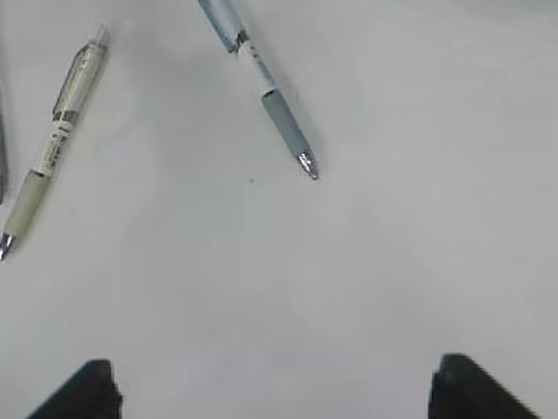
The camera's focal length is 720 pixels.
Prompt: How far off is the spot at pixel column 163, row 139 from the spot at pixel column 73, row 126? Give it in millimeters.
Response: ~54 mm

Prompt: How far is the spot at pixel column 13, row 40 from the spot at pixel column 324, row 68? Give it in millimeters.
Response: ~189 mm

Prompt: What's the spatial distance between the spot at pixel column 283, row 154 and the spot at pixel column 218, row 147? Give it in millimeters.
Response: ~38 mm

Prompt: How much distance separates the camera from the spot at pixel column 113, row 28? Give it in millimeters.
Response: ~434 mm

